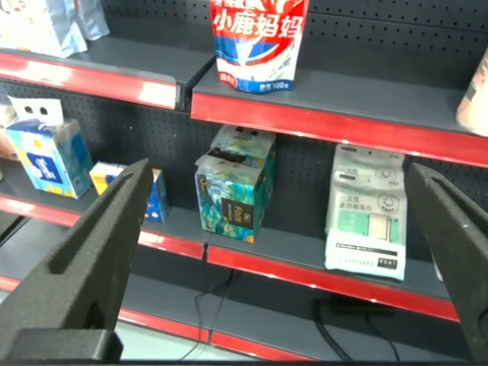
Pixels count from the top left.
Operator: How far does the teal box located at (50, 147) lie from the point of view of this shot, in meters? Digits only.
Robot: 0.749
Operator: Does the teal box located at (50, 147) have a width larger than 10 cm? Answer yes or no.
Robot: yes
